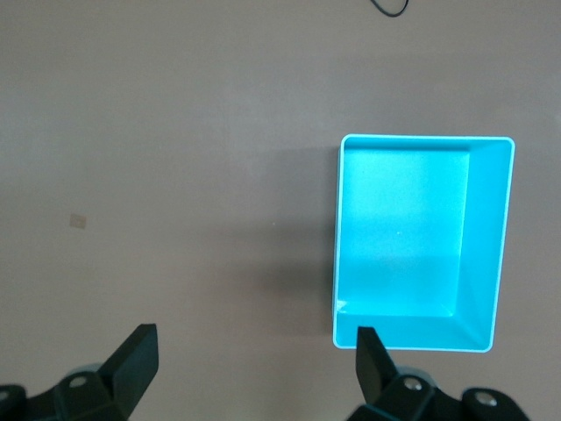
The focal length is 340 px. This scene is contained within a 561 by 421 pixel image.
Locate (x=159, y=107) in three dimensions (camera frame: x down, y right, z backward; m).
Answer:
(-0.178, -0.211, -0.577)

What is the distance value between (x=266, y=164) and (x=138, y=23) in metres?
0.317

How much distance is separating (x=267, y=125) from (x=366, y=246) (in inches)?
10.66

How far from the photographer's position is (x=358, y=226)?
0.591m

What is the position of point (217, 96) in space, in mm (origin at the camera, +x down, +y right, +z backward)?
(-195, -109, -571)

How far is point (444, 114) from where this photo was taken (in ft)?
1.844

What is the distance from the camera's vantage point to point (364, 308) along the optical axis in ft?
2.005

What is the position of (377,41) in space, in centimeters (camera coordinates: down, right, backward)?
(-27.8, 15.5, -55.1)

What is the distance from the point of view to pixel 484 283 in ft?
1.720

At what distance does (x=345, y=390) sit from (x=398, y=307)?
189 mm

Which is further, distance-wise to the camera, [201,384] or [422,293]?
[201,384]

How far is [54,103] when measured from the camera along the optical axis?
0.582m

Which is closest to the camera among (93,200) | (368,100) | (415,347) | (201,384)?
(415,347)

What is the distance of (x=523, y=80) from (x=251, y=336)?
2.100ft

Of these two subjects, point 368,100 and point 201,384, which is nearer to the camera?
point 368,100

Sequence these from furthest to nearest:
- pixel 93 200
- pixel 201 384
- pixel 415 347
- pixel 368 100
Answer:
pixel 201 384 > pixel 93 200 > pixel 368 100 > pixel 415 347

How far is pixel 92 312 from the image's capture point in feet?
2.069

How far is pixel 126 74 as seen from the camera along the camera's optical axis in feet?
1.876

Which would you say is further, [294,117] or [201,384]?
[201,384]

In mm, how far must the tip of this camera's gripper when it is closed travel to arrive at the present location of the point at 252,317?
478

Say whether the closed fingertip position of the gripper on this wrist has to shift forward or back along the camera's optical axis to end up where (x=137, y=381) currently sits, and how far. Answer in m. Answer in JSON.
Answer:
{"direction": "back", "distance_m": 0.035}

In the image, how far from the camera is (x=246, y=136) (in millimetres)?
578

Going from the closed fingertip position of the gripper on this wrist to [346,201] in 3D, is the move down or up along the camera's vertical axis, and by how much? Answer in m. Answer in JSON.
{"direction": "up", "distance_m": 0.078}

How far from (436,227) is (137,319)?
22.32 inches

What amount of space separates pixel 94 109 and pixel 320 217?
433mm

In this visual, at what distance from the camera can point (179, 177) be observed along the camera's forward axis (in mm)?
592

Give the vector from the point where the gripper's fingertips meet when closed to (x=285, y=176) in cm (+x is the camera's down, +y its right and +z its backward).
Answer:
(-12.0, 1.5, -42.1)
